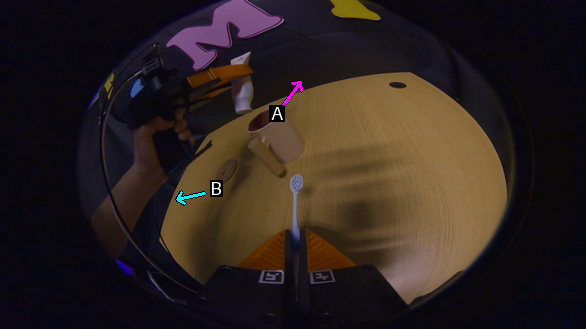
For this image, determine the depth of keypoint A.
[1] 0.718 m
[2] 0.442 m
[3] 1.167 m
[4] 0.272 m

2

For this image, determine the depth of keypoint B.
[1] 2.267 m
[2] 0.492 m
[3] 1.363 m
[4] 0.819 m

2

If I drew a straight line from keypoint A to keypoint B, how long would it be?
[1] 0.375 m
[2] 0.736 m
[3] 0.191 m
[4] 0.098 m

2

